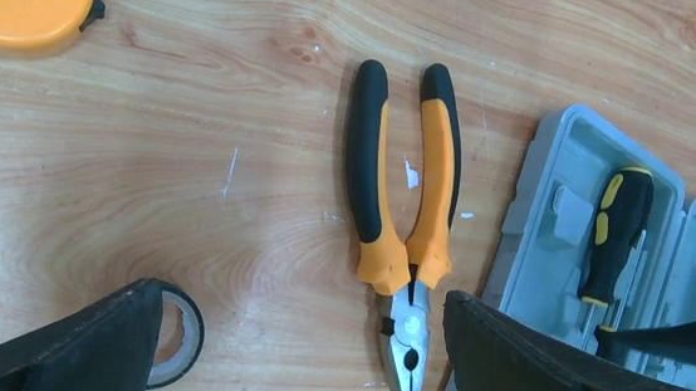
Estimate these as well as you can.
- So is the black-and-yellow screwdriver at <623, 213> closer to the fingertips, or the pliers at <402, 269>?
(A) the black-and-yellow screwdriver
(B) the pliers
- (B)
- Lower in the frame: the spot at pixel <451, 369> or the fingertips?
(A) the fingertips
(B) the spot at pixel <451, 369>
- (B)
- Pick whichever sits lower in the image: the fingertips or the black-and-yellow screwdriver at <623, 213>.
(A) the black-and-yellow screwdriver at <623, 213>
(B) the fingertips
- (B)
